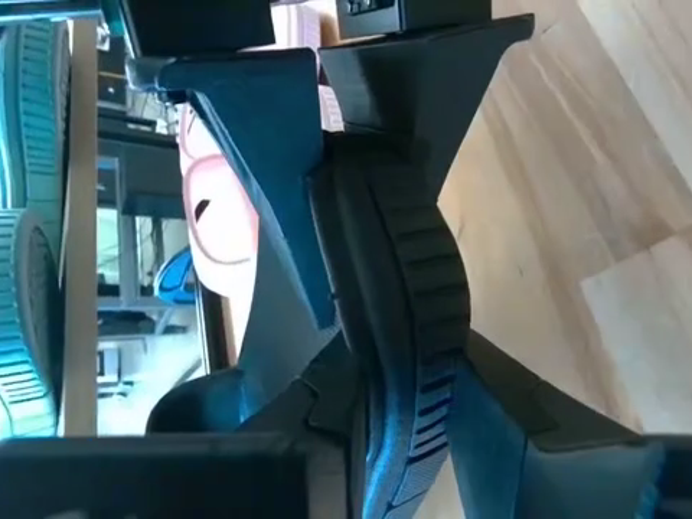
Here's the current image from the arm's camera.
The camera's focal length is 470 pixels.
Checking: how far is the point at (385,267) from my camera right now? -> Its depth is about 86 mm.
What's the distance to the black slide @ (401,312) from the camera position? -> Looks like 85 mm.
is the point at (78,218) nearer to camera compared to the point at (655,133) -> Nope.
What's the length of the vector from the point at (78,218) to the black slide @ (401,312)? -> They're about 203 mm apart.
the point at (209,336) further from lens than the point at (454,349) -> Yep.
